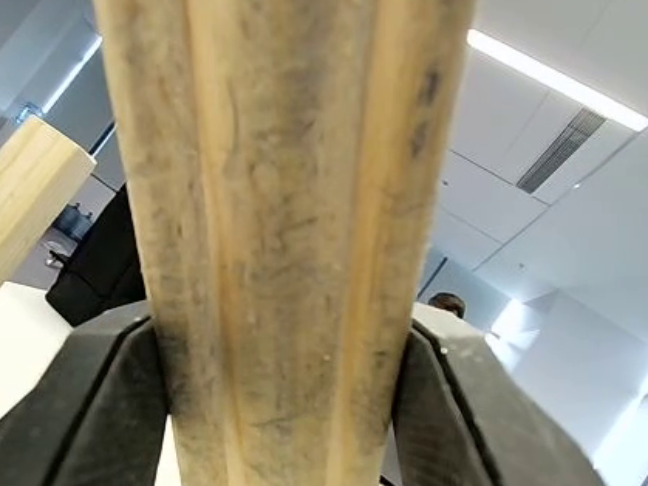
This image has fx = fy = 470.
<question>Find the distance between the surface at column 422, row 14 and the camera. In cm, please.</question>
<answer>6.0cm or so.</answer>
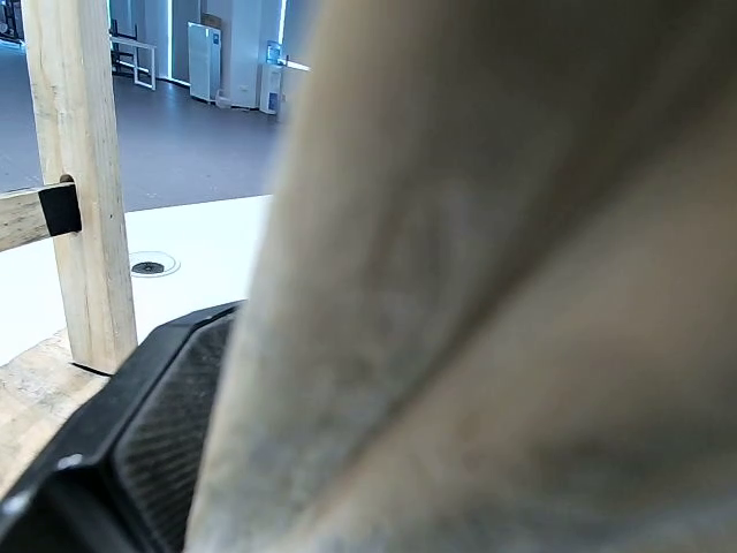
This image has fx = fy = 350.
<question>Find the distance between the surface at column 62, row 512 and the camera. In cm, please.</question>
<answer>5.4cm or so.</answer>
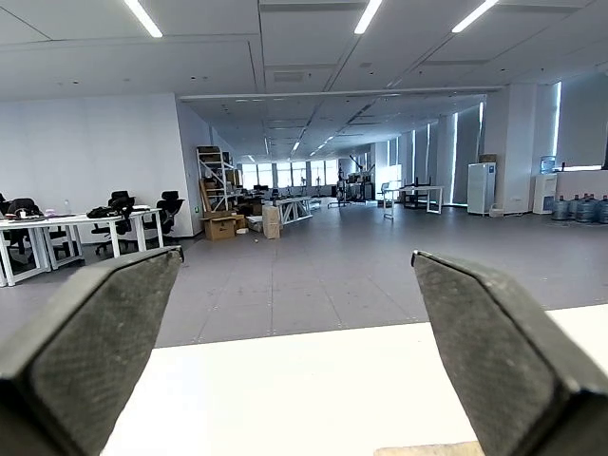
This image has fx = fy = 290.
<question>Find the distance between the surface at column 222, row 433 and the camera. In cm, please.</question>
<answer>28.2cm or so.</answer>
